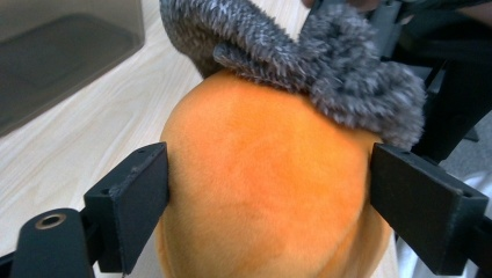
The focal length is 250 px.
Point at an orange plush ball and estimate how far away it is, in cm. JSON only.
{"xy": [270, 217], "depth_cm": 7.8}
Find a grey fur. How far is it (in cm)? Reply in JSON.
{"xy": [364, 90], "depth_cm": 9.3}
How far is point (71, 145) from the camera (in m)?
0.201
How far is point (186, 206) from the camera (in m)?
0.087
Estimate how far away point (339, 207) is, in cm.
8.2
